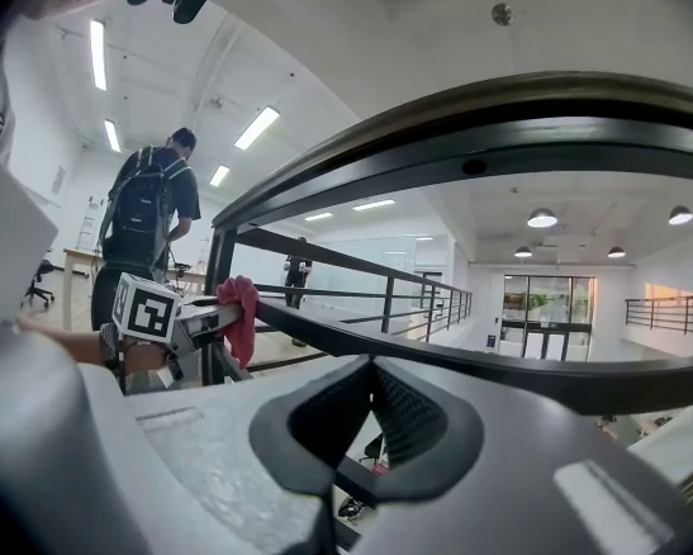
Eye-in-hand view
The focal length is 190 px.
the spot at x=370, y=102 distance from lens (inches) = 42
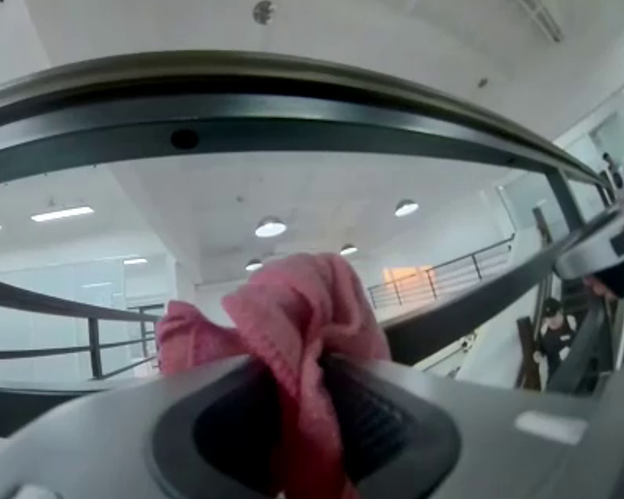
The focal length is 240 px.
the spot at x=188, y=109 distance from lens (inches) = 5
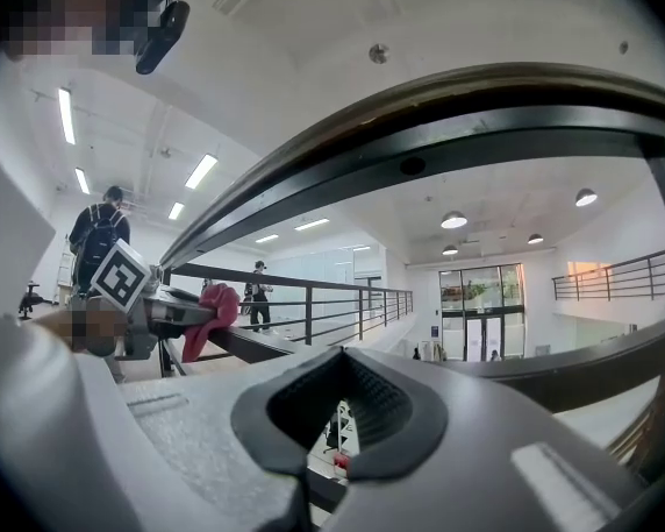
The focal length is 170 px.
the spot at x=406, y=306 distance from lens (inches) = 215
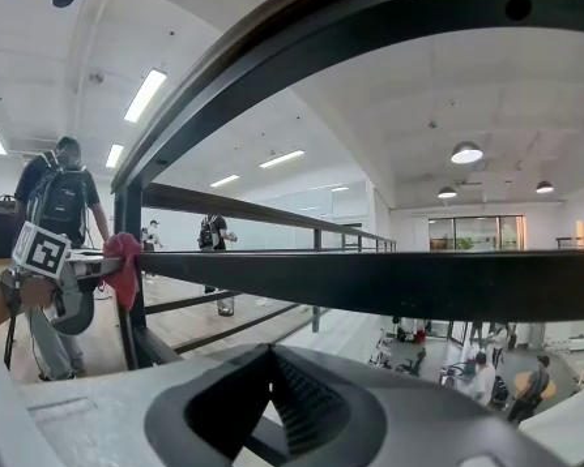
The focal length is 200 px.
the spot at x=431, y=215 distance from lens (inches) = 223
